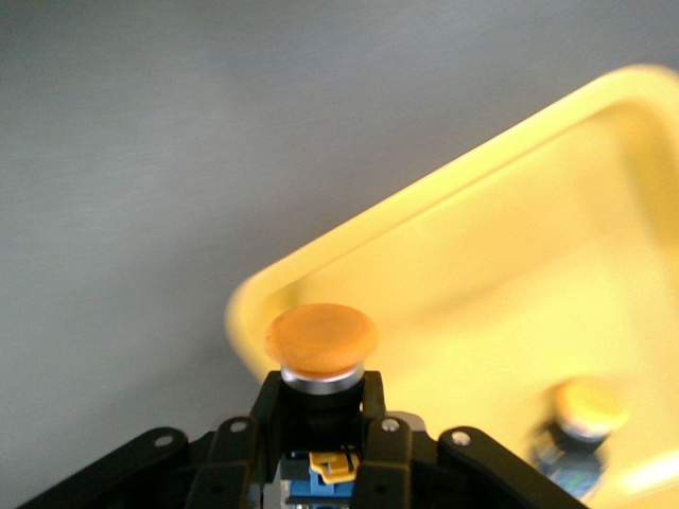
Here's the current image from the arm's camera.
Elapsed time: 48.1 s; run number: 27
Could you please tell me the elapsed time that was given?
48.1 s
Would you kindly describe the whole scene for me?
A yellow tray with rounded corners rests on a plain grey surface. Black mechanical parts with an orange rounded tip reach in from the bottom edge, and a blurry object with a yellow top and a bluish lower part appears at the lower right.
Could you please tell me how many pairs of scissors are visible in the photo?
There are no scissors visible in the photo.
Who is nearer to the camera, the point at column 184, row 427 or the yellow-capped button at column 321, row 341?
the yellow-capped button at column 321, row 341
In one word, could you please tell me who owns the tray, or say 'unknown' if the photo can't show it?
Unknown
